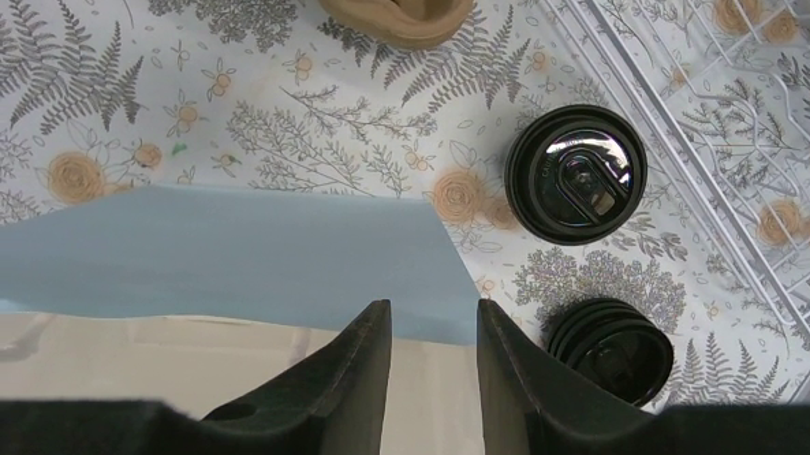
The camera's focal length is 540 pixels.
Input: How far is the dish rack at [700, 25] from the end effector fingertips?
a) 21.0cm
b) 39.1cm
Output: b
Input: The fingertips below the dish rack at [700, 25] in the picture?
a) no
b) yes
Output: b
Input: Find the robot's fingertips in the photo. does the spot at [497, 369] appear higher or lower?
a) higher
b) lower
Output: b
